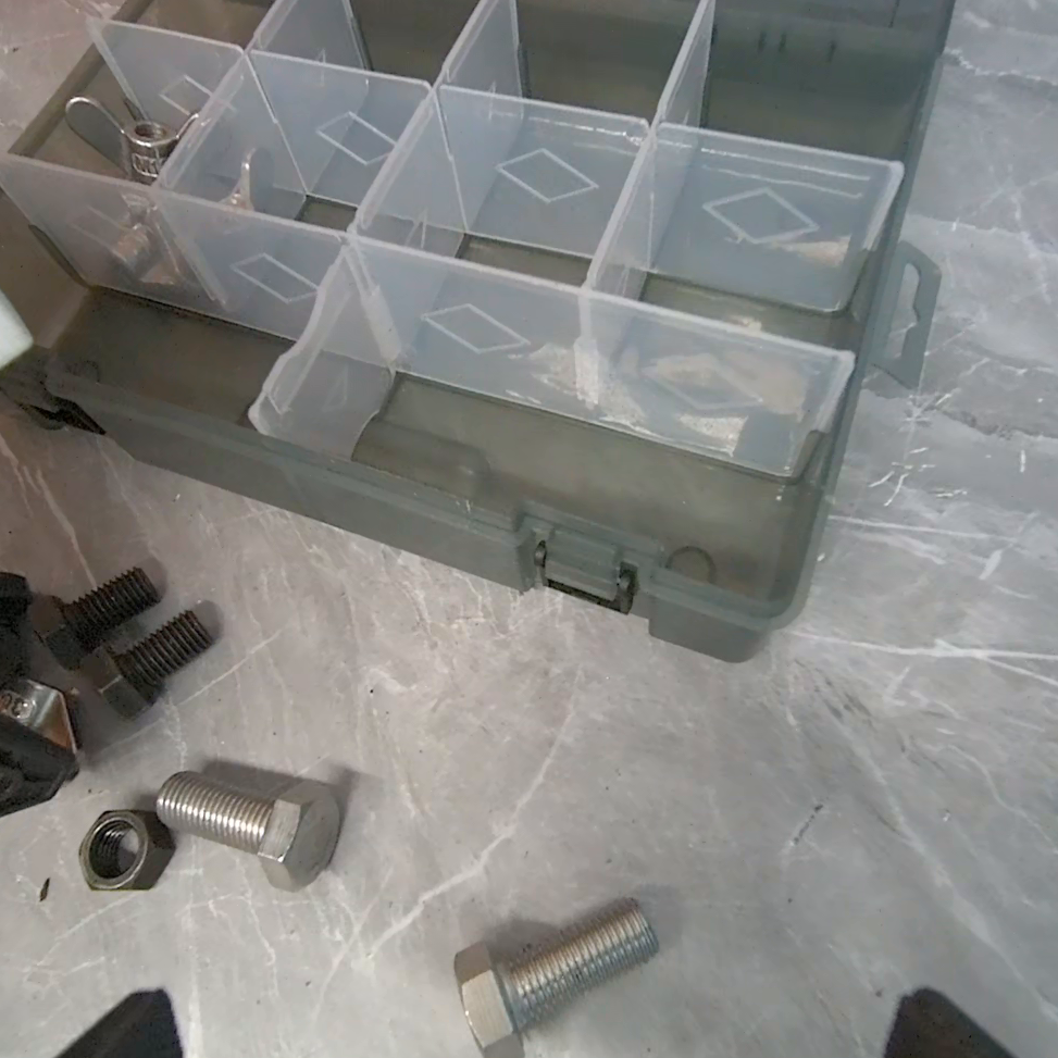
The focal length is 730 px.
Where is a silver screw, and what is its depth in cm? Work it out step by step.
Location: (556, 970)
Edge pixels: (466, 1019), (647, 916)
Size in the image = sqrt((647 - 466)**2 + (1019 - 916)**2) = 208 px
True size ~ 5.0 cm
Depth = focal length * true size / size in the image = 730 * 5.0 / 208 = 17.5 cm
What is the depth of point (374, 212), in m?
0.221
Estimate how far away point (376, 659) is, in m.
0.232
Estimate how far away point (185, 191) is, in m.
0.244
